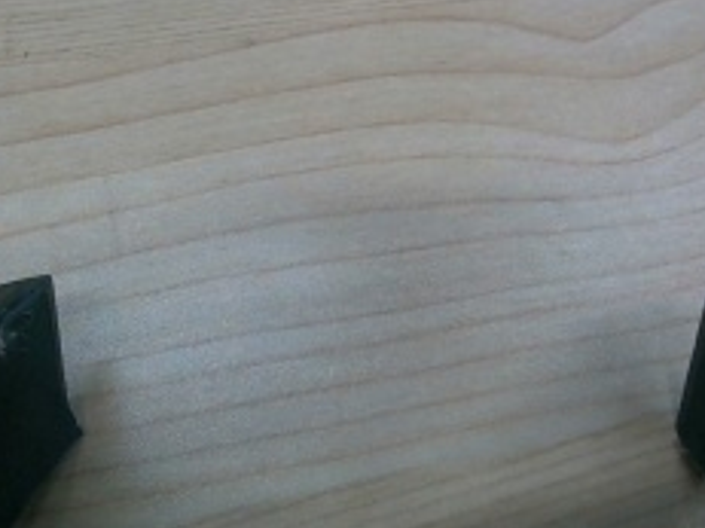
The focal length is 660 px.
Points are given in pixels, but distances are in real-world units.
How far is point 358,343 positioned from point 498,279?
26 millimetres

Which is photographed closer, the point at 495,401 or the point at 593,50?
the point at 495,401

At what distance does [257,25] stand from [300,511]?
93 millimetres

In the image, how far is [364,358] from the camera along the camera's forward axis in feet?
0.336

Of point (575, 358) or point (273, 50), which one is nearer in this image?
point (575, 358)

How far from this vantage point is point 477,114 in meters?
0.126

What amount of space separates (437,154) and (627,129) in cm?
3.6

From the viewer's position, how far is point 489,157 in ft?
0.399

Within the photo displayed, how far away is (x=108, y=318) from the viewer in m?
0.103

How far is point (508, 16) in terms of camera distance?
0.138 m

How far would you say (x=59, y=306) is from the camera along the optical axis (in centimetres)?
10.3

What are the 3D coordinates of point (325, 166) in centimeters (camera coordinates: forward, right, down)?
(11.9, -0.5, -1.7)

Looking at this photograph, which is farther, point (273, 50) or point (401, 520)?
point (273, 50)

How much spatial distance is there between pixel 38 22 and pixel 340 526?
0.367 feet

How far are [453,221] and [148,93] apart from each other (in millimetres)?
62

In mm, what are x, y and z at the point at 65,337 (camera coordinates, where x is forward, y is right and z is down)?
(101, -45, 12)

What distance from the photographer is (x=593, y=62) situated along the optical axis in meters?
0.133

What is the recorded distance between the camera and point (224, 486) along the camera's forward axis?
0.092m

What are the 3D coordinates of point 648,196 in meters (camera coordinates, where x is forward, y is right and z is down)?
(0.119, 0.052, -0.012)

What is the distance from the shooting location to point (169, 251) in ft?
0.357

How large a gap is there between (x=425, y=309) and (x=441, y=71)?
0.050m
